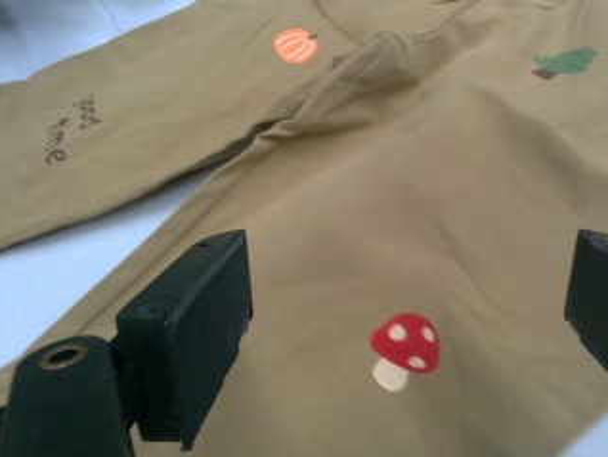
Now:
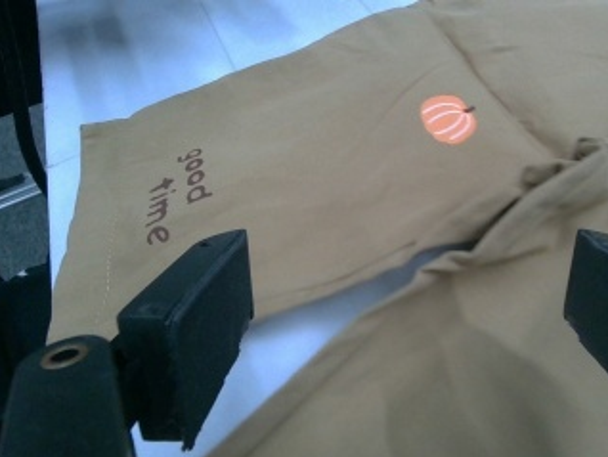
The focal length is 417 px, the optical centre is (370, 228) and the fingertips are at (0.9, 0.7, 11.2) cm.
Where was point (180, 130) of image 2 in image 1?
[74, 83]
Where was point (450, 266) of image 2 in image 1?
[280, 132]
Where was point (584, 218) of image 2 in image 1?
[397, 100]
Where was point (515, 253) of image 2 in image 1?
[335, 122]
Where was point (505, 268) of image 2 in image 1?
[332, 138]
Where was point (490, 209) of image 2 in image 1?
[308, 89]
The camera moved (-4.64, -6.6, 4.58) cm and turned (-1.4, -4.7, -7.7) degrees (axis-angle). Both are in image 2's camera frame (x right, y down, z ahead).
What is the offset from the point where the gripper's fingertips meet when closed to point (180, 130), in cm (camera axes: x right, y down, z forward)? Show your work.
In image 1: (74, 83)
Lens distortion: small
Corrected for the turn = (74, 83) rotated by (1.4, 4.7, 7.7) degrees = (141, 44)
Disparity in y = 44 - 130 = -86 px
Pixels from centre = 44 - 228 = -184 px
Depth = (focal length * move down - pixels from centre * move ahead) / disparity = (417 * (-6.6) - (-184) * 4.58) / (-86) = (-2752.2 - (-842.72)) / (-86) = -1909.48 / (-86) = 22.2 cm
Right of the camera = (x - centre x) * depth / focal length = (180 - 370) * 22.2 / 417 = -10.1 cm
Down from the camera = (y - centre y) * depth / focal length = (130 - 228) * 22.2 / 417 = -5.2 cm
From the fingertips = (right, down, depth) - fingertips = (-10.1, -5.2, 22.2) - (0.9, 0.7, 11.2) = (-11.0, -5.9, 11.0) cm
Would closing now pinch that exact spot? no
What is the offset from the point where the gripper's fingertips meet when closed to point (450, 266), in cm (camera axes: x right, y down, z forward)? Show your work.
In image 1: (280, 132)
Lens distortion: small
Corrected for the turn = (280, 132) rotated by (1.4, 4.7, 7.7) degrees = (329, 114)
Disparity in y = 114 - 266 = -152 px
Pixels from centre = 114 - 228 = -114 px
Depth = (focal length * move down - pixels from centre * move ahead) / disparity = (417 * (-6.6) - (-114) * 4.58) / (-152) = (-2752.2 - (-522.12)) / (-152) = -2230.08 / (-152) = 14.7 cm
Right of the camera = (x - centre x) * depth / focal length = (450 - 370) * 14.7 / 417 = 2.8 cm
Down from the camera = (y - centre y) * depth / focal length = (266 - 228) * 14.7 / 417 = 1.3 cm
From the fingertips = (right, down, depth) - fingertips = (2.8, 1.3, 14.7) - (0.9, 0.7, 11.2) = (1.9, 0.6, 3.5) cm
Would closing now pinch that exact spot? no
